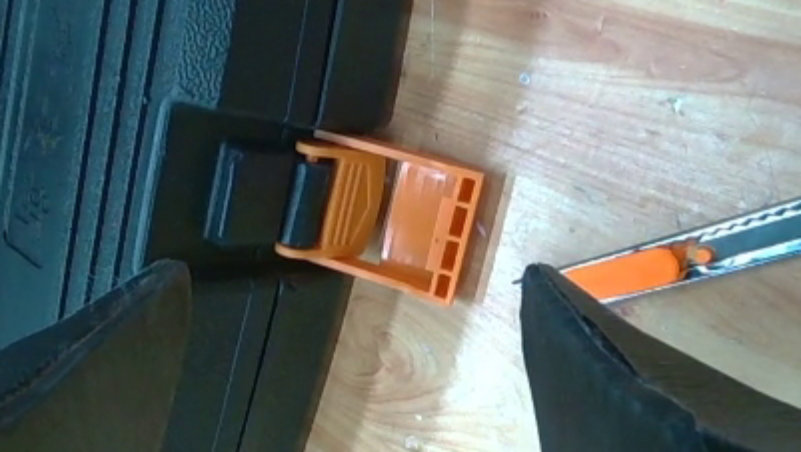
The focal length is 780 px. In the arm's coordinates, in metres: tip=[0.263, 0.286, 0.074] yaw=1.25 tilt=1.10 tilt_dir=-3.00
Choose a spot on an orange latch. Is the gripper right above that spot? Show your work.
Orange latch: pixel (420, 255)
Where the gripper would land: (518, 270)
Offset right in the image ~ -0.027 m
Offset up in the image ~ 0.004 m
Image right, in the arm's axes = (cos(yaw), sin(yaw)) = (cos(1.25), sin(1.25)) = (0.315, 0.949)
Image up, in the arm's axes = (-sin(yaw), cos(yaw)) = (-0.949, 0.315)
Move = offset right * image right + offset up * image up = -0.027 * (0.315, 0.949) + 0.004 * (-0.949, 0.315) = (-0.012, -0.024) m
Target = tip + move = (0.263, 0.286) + (-0.012, -0.024) = (0.251, 0.262) m
Length of the move = sqrt((-0.012)**2 + (-0.024)**2) = 0.027 m
Lined up (within 0.02 m)? 0.027 >= 0.02, so no
